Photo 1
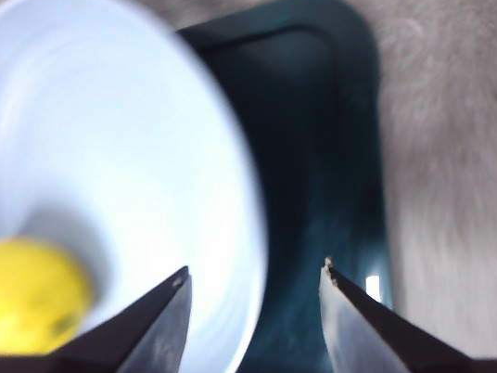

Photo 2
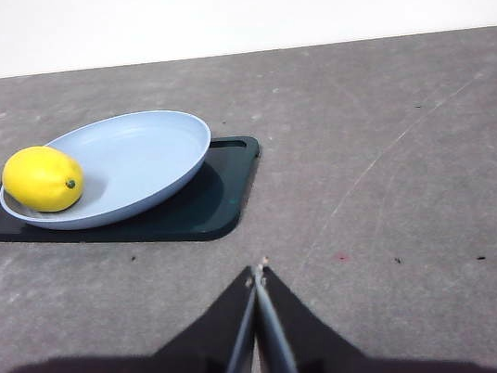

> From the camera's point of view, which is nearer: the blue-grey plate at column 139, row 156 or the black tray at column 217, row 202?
the black tray
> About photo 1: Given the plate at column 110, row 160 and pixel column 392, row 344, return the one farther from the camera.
the plate at column 110, row 160
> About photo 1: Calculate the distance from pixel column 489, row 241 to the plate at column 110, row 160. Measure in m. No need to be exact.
about 0.17 m
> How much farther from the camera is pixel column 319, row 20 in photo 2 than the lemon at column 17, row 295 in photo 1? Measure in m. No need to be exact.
0.52 m
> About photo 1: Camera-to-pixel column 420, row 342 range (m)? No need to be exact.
about 0.08 m
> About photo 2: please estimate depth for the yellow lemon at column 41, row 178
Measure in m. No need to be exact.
about 0.36 m
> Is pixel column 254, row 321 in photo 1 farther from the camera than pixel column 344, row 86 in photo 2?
no
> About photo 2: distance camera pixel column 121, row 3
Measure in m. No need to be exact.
about 0.74 m
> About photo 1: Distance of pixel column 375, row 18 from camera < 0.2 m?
yes
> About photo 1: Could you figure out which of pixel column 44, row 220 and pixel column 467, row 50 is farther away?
pixel column 44, row 220
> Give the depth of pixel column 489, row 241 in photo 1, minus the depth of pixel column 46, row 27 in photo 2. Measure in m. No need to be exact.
-0.65 m
